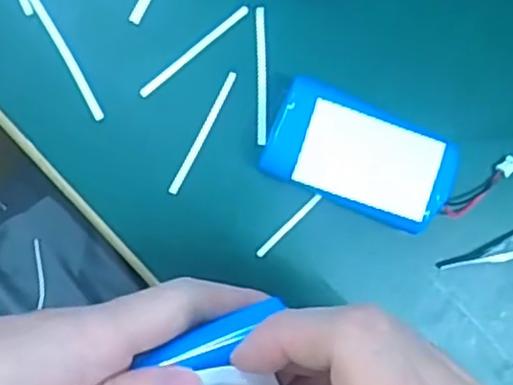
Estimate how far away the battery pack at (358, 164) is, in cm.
27.2
